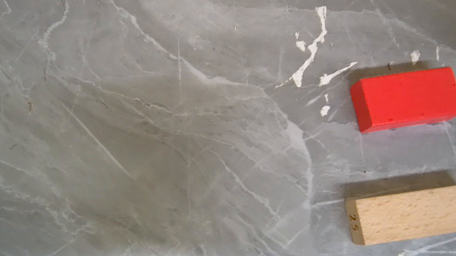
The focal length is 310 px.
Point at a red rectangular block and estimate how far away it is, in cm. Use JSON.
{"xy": [407, 98], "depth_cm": 19.0}
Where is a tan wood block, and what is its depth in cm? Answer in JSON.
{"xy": [401, 216], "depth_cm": 17.6}
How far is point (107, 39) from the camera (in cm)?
20.8
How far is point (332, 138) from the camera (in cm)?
19.9
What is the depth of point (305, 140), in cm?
19.8
